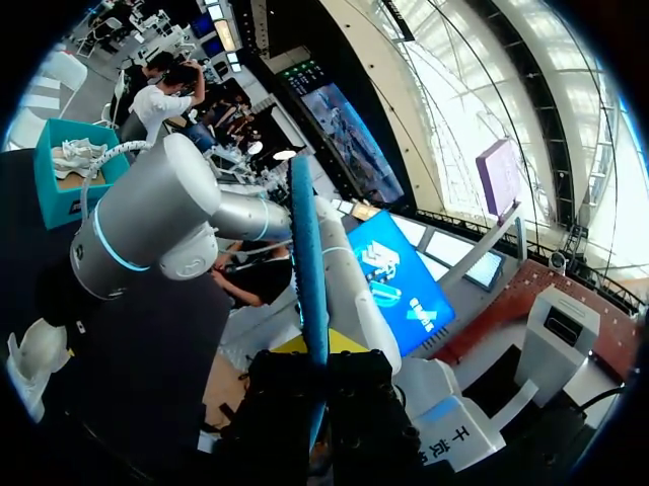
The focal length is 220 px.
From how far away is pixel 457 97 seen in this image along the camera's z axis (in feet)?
10.05

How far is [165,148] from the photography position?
0.13m

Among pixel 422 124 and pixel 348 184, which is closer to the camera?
pixel 422 124

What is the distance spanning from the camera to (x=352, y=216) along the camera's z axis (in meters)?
6.67

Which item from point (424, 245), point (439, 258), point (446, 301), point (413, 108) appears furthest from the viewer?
point (413, 108)

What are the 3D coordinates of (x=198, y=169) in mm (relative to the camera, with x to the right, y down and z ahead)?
(-105, -66, 151)

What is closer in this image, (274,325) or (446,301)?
(446,301)

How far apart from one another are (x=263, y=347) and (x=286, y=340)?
358 millimetres

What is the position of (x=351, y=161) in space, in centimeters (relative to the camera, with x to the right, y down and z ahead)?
(87.6, -263.9, 612.8)

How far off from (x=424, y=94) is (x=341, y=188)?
398.8 centimetres

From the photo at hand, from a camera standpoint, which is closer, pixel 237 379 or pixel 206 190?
pixel 206 190

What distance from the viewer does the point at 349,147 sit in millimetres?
5933

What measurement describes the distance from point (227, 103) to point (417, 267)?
501.6 cm

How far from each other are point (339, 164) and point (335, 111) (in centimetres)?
171.0

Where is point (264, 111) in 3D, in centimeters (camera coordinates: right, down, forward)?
(-183.9, -429.2, 559.0)

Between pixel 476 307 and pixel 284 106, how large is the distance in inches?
274.18

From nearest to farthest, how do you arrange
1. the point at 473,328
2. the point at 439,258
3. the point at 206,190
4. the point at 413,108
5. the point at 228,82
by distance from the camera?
the point at 206,190, the point at 473,328, the point at 439,258, the point at 413,108, the point at 228,82

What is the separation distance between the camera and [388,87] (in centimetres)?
396.8

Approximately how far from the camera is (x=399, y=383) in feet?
1.44

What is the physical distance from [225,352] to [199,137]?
2.14m

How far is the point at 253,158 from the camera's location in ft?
19.57

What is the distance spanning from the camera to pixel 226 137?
10.706 feet

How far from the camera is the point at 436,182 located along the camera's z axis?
16.831 feet
